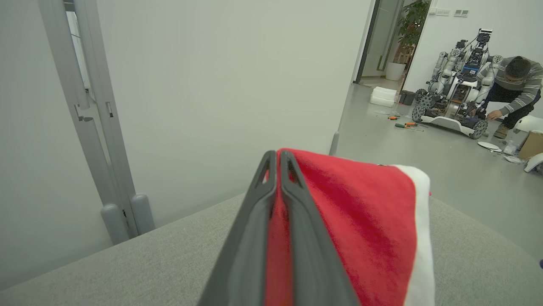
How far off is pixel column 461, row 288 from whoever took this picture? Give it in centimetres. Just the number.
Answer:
28.9
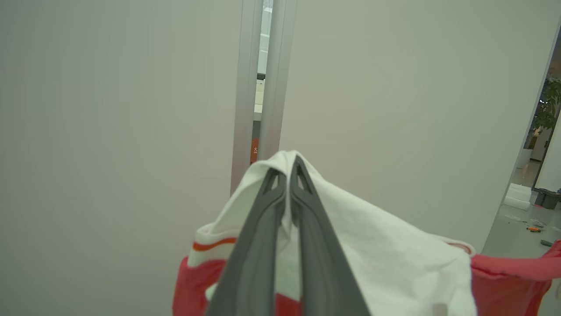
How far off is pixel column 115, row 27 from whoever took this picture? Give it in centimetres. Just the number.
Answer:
27.9
